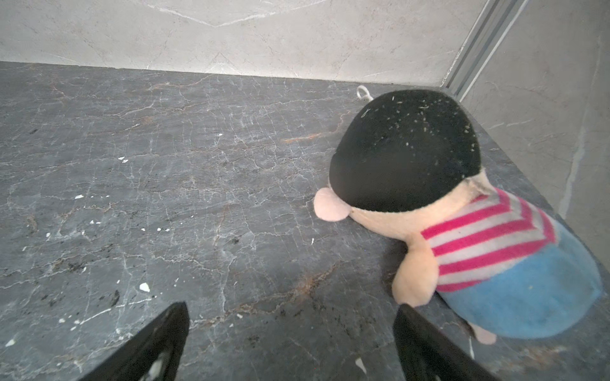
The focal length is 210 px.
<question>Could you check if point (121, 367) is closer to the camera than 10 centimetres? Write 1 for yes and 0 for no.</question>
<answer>1</answer>
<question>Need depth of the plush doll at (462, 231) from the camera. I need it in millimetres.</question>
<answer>around 131 millimetres</answer>
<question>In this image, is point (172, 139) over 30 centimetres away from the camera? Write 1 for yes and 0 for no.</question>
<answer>0</answer>
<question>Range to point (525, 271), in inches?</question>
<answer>around 4.5 inches</answer>
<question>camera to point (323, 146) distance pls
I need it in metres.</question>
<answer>around 0.260 metres</answer>
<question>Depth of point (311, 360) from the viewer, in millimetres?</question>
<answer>around 135 millimetres</answer>
